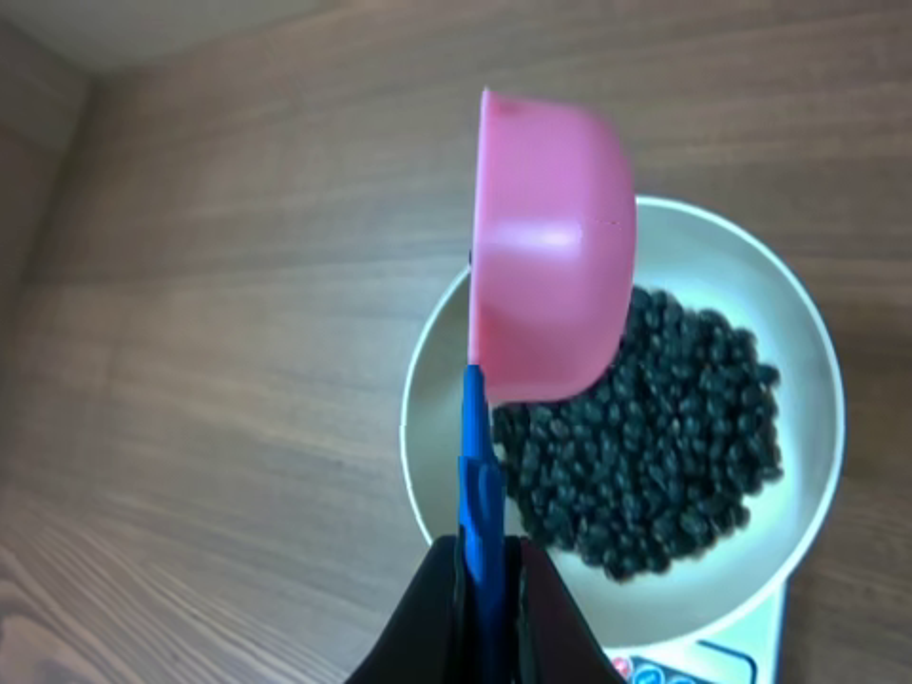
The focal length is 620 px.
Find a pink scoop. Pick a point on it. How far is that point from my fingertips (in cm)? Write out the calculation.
Where the fingertips would meet: pixel (490, 567), depth ≈ 9.5 cm
Pink scoop: pixel (555, 225), depth ≈ 11.8 cm
Ahead = object depth - fingertip depth = 11.8 - 9.5 = 2.3 cm
Right of the fingertips ≈ 1.3 cm
Down from the fingertips ≈ -5.7 cm
Total distance = √(ahead² + right² + down²) = √(2.3² + 1.3² + (-5.7)²) = 6.3 cm
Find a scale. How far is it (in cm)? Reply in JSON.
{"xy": [753, 645], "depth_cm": 25.0}
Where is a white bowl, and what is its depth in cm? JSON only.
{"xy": [702, 263], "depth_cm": 24.7}
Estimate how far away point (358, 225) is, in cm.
46.4
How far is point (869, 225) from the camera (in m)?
0.289
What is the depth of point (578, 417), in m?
0.269
